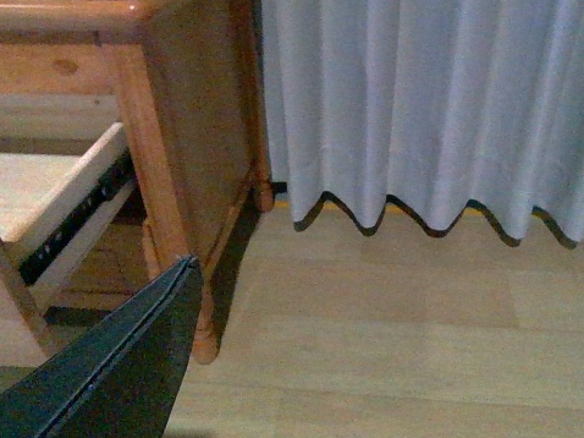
Project the fingertip-to-nightstand at (150, 1) vector onto the approach axis: how long is it?
36.7cm
Which side of the fingers is the nightstand at (150, 1) on, and how far over?
19.2cm left
